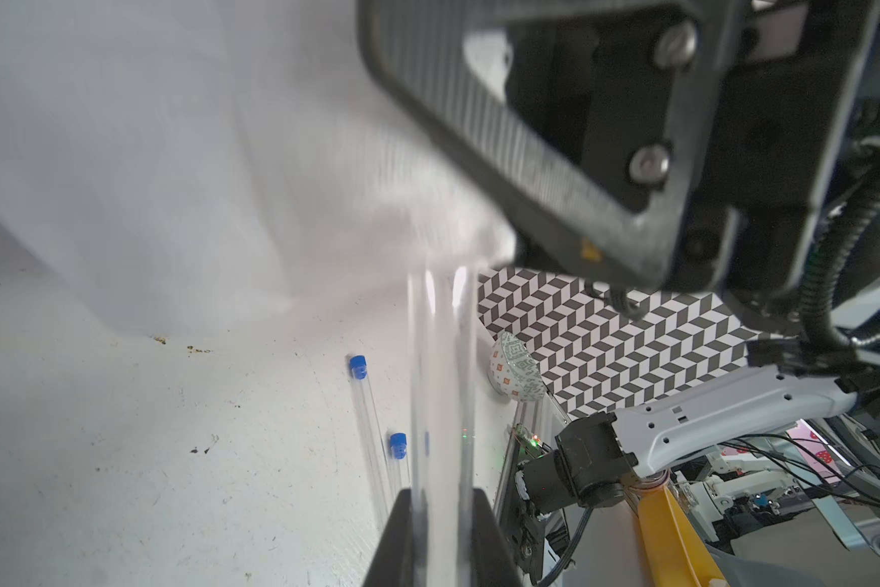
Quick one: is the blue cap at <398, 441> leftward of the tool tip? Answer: yes
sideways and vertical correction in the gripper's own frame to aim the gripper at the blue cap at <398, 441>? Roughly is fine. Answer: The gripper should go 2 centimeters left and 18 centimeters down.
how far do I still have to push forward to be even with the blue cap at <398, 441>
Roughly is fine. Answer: 18 centimeters along the approach axis.
